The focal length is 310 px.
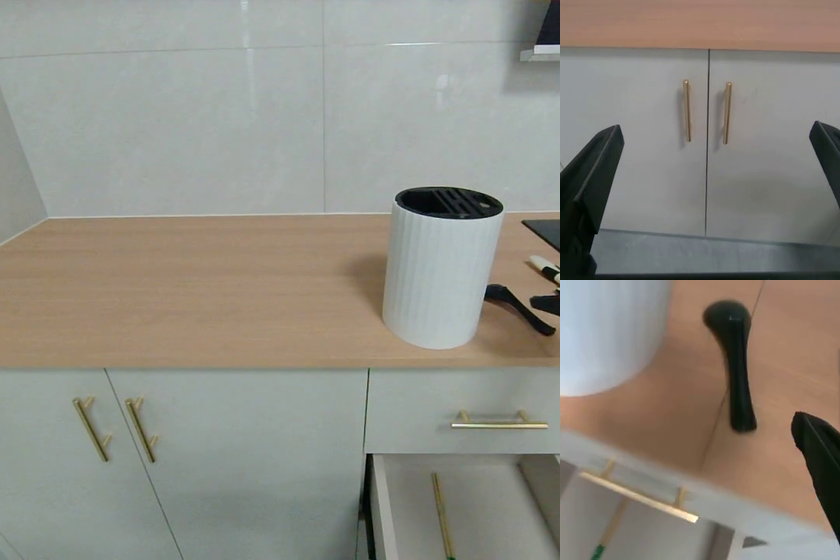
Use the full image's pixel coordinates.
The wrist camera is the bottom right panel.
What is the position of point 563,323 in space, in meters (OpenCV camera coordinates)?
(-0.081, -0.058, 0.178)

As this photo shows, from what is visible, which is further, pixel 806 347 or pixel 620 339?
pixel 806 347

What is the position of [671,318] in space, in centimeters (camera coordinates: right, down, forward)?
(-2.9, -10.1, 31.1)

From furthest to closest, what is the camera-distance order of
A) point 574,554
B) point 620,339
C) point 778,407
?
point 574,554
point 778,407
point 620,339

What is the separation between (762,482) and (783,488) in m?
0.018

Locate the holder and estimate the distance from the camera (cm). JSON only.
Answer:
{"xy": [575, 314], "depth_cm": 17.7}

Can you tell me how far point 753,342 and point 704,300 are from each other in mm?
68

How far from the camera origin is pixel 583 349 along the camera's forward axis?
0.675 ft

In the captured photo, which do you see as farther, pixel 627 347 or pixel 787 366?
pixel 787 366

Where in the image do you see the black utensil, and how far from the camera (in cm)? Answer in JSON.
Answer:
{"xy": [733, 370], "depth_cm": 28.9}

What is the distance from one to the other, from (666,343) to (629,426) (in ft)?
0.300

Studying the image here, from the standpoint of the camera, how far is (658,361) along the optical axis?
28.8cm

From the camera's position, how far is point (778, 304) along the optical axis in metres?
0.352

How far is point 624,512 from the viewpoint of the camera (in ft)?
2.029

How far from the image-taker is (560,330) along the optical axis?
0.594 ft

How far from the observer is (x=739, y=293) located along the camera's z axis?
34.6 centimetres

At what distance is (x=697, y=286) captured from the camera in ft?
1.104

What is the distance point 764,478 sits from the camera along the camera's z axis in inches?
10.41

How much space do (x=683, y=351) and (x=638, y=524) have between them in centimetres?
43.7
